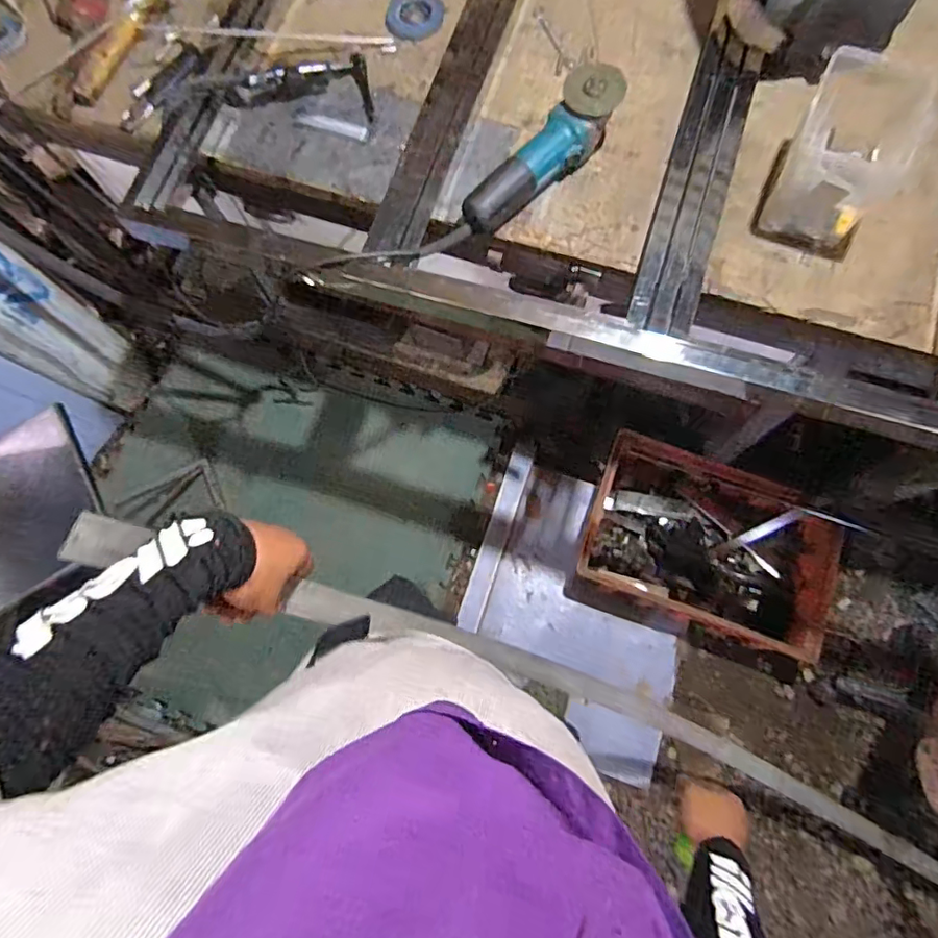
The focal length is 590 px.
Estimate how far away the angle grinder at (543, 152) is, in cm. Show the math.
Edges: (617, 67), (477, 234)
Actual size: about 31.6 cm
Size in pixels = sqrt((617 - 477)^2 + (234 - 67)^2) = 218 px
Distance = focal length * actual size / size in pixels = 590 * 31.6 / 218 = 85.5 cm
